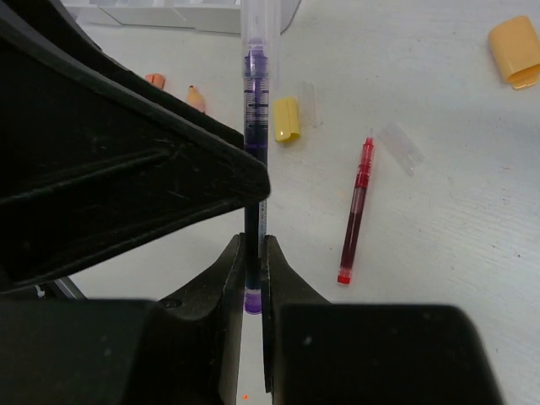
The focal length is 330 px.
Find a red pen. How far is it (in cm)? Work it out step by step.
Position in the image: (364, 168)
Opposite edges: (343, 282), (370, 137)
Size in the image = sqrt((370 - 343)^2 + (282 - 137)^2) = 147 px
Physical size ≈ 11.6 cm
Distance from the camera = focal length * physical size / size in the image = 330 * 11.6 / 147 = 26.0 cm
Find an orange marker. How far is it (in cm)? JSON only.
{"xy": [194, 99], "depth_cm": 36.8}
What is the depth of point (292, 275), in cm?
9.9
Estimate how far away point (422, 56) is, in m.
0.259
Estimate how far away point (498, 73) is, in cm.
22.9
